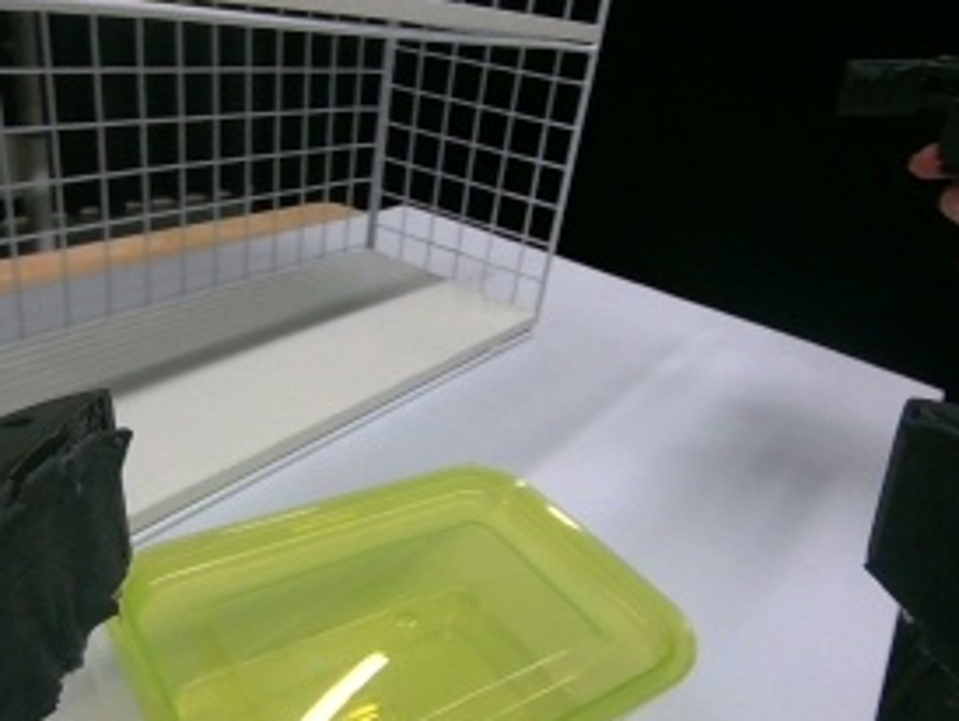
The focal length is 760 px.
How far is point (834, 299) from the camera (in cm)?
76.1
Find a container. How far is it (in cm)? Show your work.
Position in the image: (386, 642)
Edge pixels: (143, 719), (648, 588)
Span in the image = √((648 − 143)² + (719 − 588)²) = 522 px
Real span ≈ 16.5 cm
Distance = focal length × real span ÷ span in the image = 760 × 16.5 ÷ 522 = 24.0 cm
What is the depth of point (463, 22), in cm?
37.1
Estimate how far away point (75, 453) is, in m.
0.073
